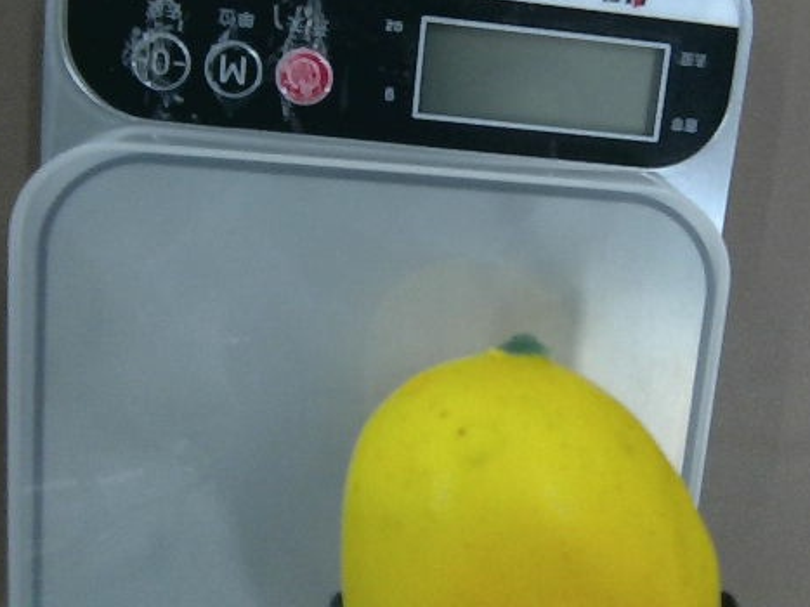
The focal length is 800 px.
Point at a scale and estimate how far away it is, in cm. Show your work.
Location: (368, 134)
Edge pixels: (10, 229), (728, 290)
Apparent size = √((728 - 10)² + (290 - 229)²) = 721 px
Actual size ≈ 14.4 cm
Distance = focal length × actual size / apparent size = 800 × 14.4 / 721 = 16.0 cm
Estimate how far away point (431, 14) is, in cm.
17.0
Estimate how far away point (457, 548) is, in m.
0.130
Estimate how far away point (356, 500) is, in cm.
14.6
